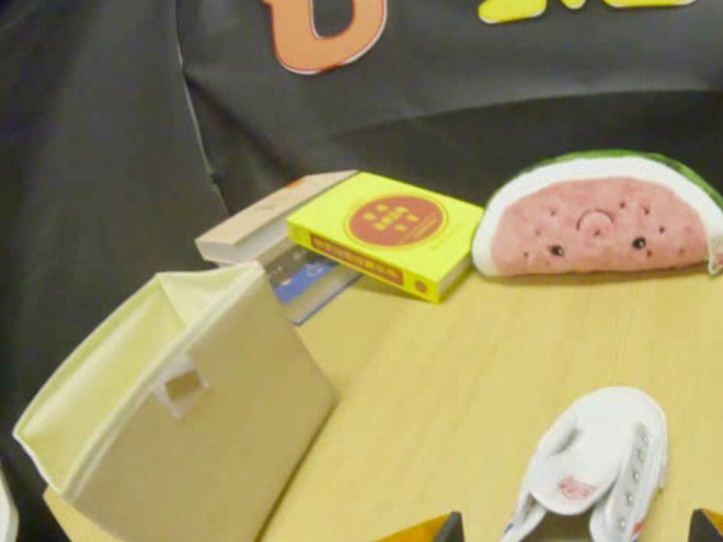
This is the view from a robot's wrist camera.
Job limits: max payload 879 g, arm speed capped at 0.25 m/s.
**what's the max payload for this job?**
879 g

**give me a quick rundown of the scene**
A light wood-look table holds a cream open-topped bin on the left, some books including a bright yellow one behind it, and a watermelon-slice plush at the back right. A white shoe sits near the front between the gripper tips. Black fabric hangs behind, with orange and yellow cutouts on it.

**Of the yellow book @ [390, 232] and the watermelon-slice plush @ [600, 217], which lies nearer to the camera?**
The nearer to the camera, of the yellow book @ [390, 232] and the watermelon-slice plush @ [600, 217], is the watermelon-slice plush.

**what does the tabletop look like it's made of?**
It looks like light-coloured wood or a wood-effect laminate.

**need distance the wooden table @ [703, 350] to the yellow book @ [390, 232]**
From the wooden table @ [703, 350] to the yellow book @ [390, 232] it is 0.408 m.

**From this vantage point, how far off is the wooden table @ [703, 350]?**
The wooden table @ [703, 350] is at a depth of 0.307 m.

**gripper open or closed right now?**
It's open, with the two tips well apart at the bottom edge.

